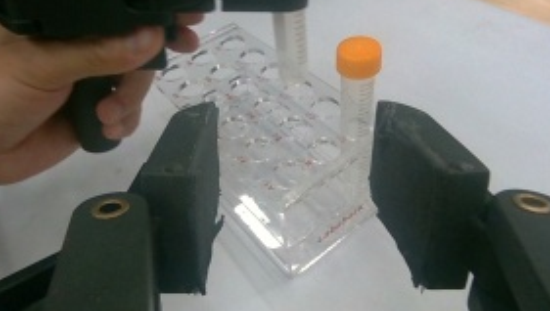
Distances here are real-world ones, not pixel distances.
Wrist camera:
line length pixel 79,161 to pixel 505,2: 0.46 m
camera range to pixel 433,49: 0.39 m
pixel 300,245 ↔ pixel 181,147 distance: 0.17 m
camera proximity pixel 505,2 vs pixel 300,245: pixel 300,245
